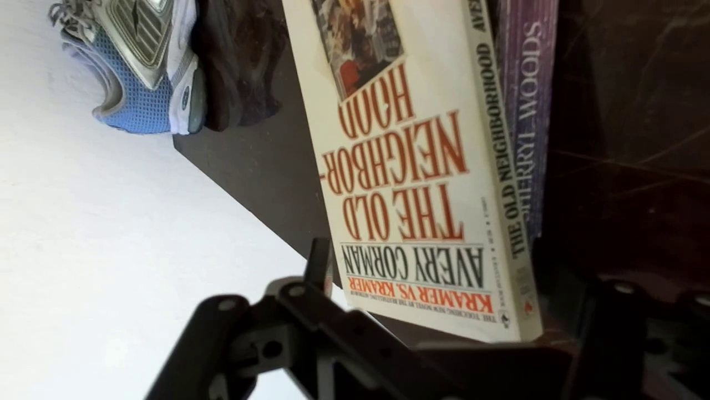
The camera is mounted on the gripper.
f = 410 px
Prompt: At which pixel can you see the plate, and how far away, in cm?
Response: not found

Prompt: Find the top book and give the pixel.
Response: [400, 166]

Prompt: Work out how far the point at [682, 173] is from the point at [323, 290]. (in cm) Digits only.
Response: 12.3

